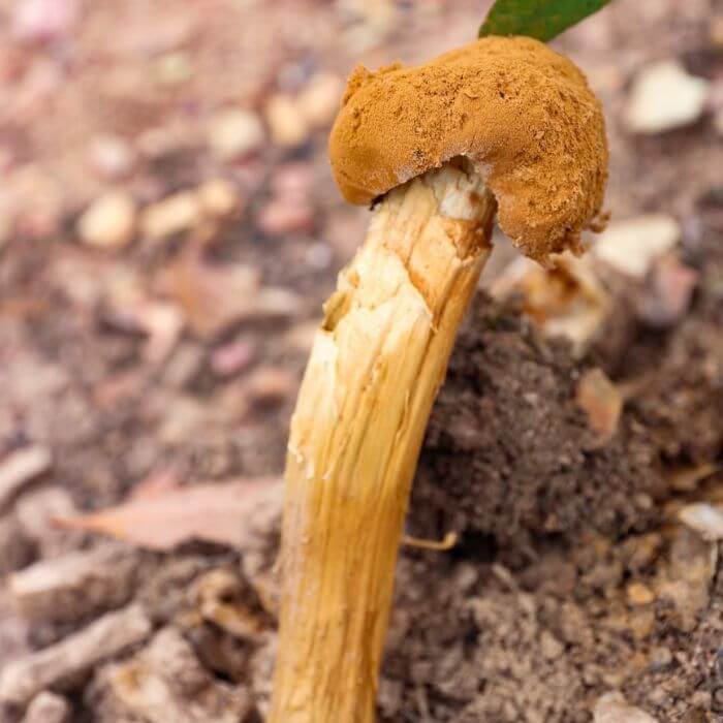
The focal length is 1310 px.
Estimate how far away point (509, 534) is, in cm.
24.8
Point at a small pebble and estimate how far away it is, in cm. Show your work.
Pixel: (665, 98)
Edge pixels: (626, 118), (704, 80)
Span in the image = √((704 − 626)² + (118 − 80)²) = 87 px
Physical span ≈ 2.4 cm
Depth = focal length × physical span ÷ span in the image = 1310 × 2.4 ÷ 87 = 36.1 cm
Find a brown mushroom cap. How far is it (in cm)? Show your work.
Pixel: (484, 128)
Edge pixels: (342, 107), (606, 159)
Span in the image = √((606 − 342)² + (159 − 107)²) = 269 px
Physical span ≈ 4.4 cm
Depth = focal length × physical span ÷ span in the image = 1310 × 4.4 ÷ 269 = 21.4 cm
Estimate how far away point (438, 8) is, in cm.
42.8
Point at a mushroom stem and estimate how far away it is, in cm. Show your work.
Pixel: (368, 438)
Edge pixels: (302, 719), (438, 169)
Span in the image = √((438 − 302)² + (719 − 169)²) = 567 px
Physical span ≈ 9.6 cm
Depth = focal length × physical span ÷ span in the image = 1310 × 9.6 ÷ 567 = 22.2 cm
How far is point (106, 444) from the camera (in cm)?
31.9
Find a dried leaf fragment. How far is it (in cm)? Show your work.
Pixel: (189, 515)
Edge pixels: (57, 524), (280, 505)
Span in the image = √((280 − 57)² + (524 − 505)²) = 224 px
Physical span ≈ 4.8 cm
Depth = focal length × physical span ÷ span in the image = 1310 × 4.8 ÷ 224 = 28.1 cm
